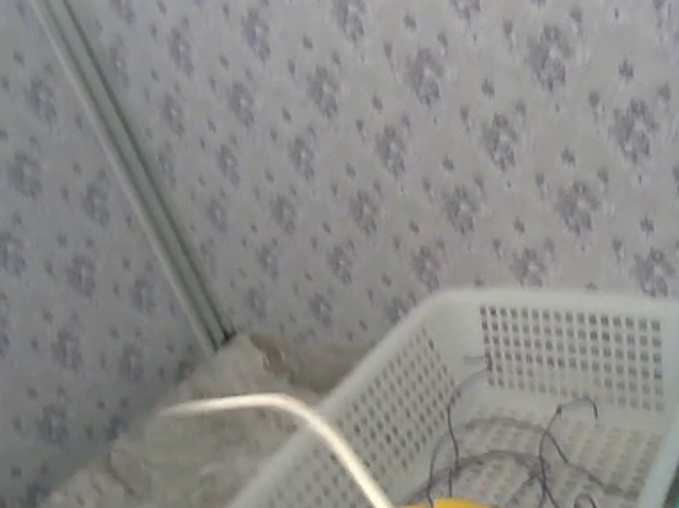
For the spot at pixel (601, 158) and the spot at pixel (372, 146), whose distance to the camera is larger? spot at pixel (372, 146)
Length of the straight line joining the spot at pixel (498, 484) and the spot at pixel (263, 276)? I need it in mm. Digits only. 439
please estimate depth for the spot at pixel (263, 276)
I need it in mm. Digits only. 884
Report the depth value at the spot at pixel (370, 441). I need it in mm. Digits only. 554
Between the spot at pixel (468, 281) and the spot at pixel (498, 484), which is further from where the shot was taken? spot at pixel (468, 281)
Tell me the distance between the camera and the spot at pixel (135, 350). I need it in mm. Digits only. 907
